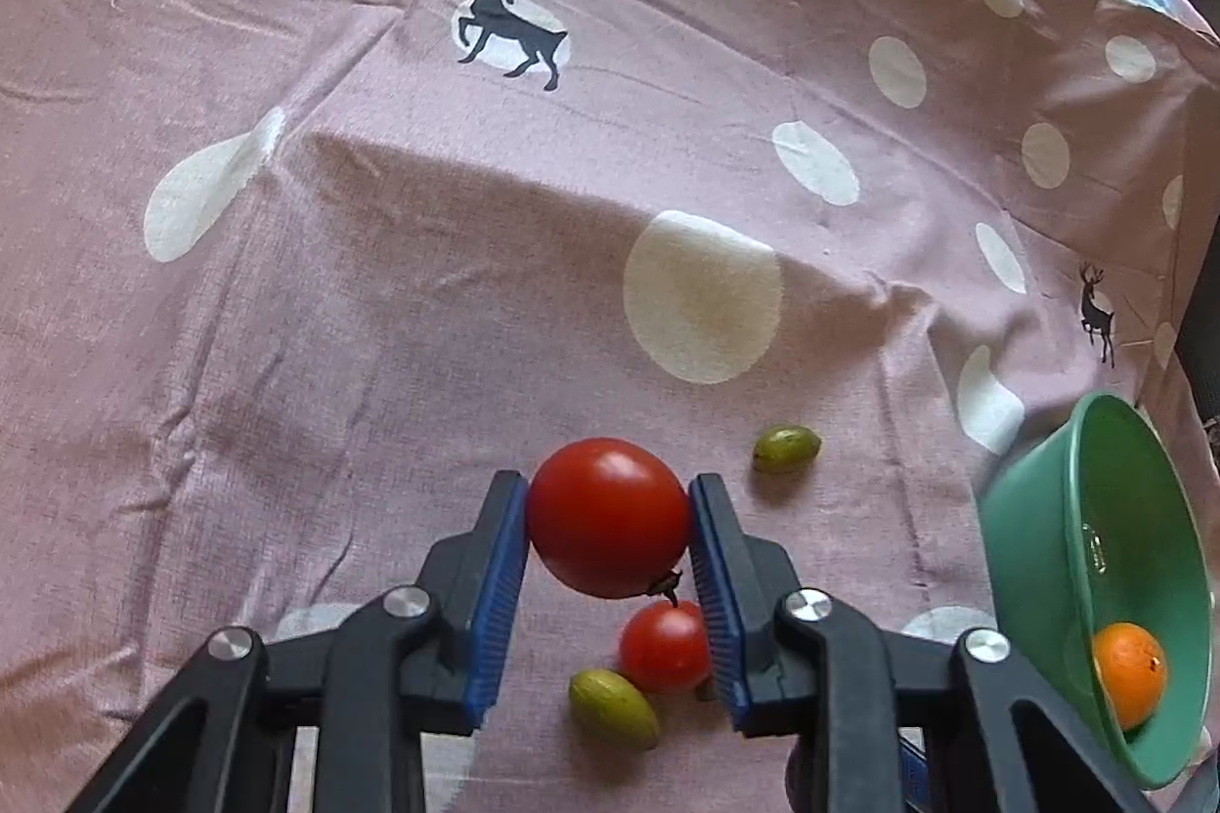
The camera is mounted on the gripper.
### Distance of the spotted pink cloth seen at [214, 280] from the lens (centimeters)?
Estimated at 13.8 cm.

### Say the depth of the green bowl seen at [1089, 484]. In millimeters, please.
Roughly 259 mm from the viewpoint.

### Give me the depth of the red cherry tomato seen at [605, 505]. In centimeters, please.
The camera is 10.6 cm from the red cherry tomato seen at [605, 505].

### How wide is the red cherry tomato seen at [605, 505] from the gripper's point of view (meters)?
My estimate is 0.032 m.

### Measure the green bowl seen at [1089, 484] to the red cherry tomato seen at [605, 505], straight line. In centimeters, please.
Roughly 32.0 cm in a straight line.

